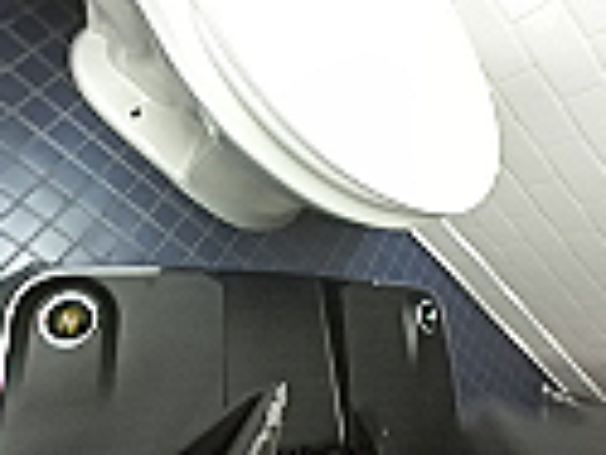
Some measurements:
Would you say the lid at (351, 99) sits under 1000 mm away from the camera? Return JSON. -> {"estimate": true}
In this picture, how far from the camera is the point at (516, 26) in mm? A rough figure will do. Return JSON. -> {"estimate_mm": 646}
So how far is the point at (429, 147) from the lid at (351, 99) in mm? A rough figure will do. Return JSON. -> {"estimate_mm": 130}
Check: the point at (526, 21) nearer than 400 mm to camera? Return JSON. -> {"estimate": false}
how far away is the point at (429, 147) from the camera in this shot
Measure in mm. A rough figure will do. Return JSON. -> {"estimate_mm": 574}
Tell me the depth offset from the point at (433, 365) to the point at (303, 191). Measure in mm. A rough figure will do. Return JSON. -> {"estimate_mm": -211}
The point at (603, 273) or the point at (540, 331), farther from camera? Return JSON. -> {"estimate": "point at (540, 331)"}
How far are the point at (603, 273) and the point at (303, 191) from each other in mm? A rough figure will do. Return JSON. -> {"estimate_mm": 835}
